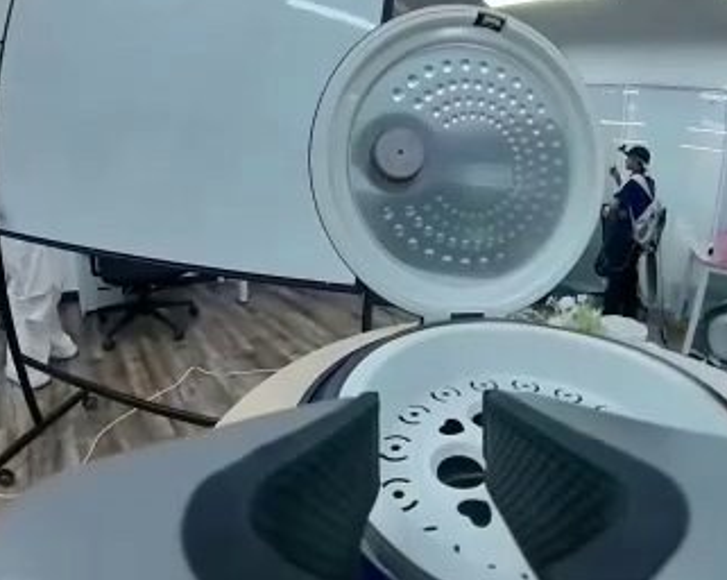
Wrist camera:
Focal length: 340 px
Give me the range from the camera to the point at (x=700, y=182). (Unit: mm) 2165 mm.
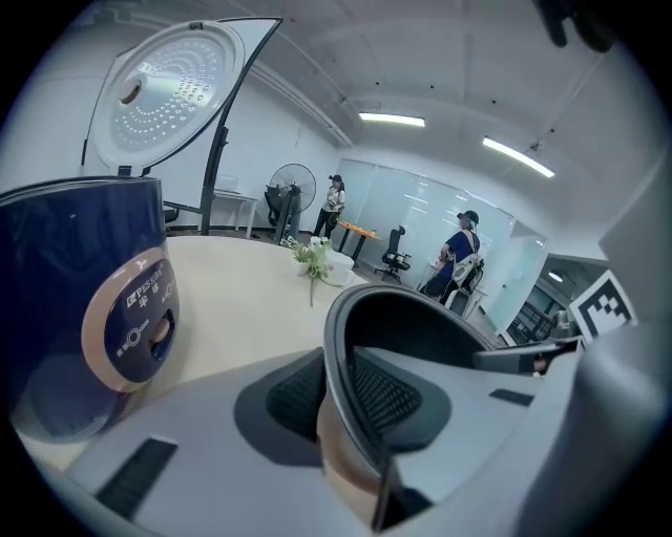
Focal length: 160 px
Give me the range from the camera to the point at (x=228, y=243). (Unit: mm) 518 mm.
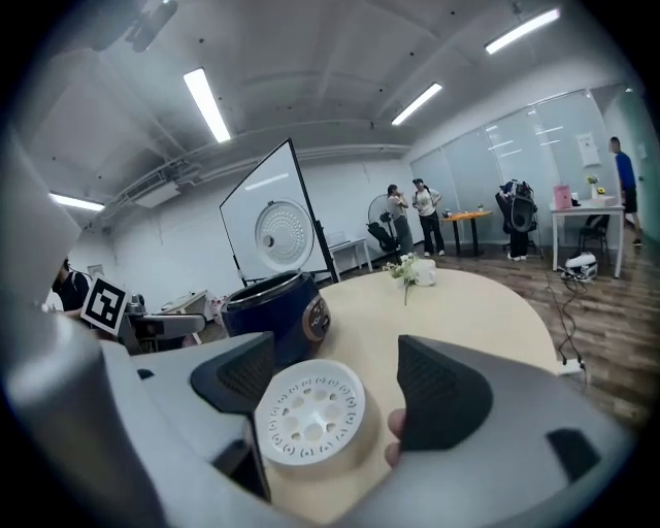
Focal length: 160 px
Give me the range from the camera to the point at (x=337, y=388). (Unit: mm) 258 mm.
